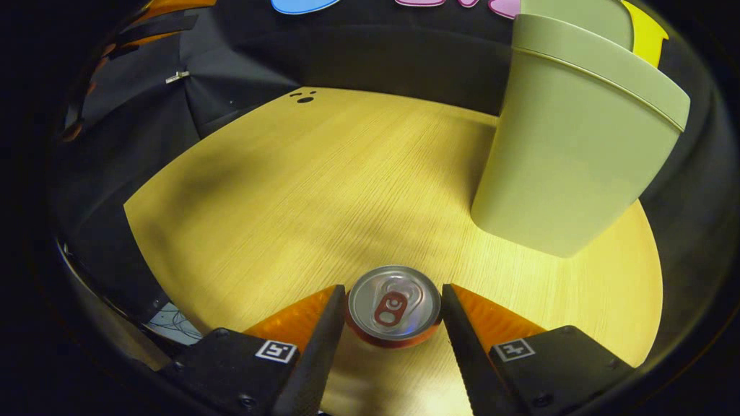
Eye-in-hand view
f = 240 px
[request] At which pixel can you see the wooden desktop, and how far away, in inches?
[reply] x=305, y=180, 14 inches
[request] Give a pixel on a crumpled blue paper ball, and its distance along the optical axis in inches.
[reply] I'd need a view that shows the crumpled blue paper ball, and this one doesn't.
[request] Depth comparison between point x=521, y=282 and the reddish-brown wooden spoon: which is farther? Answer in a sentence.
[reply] I can't find the reddish-brown wooden spoon in this picture.
[request] Locate the bin with one point.
[reply] x=572, y=152
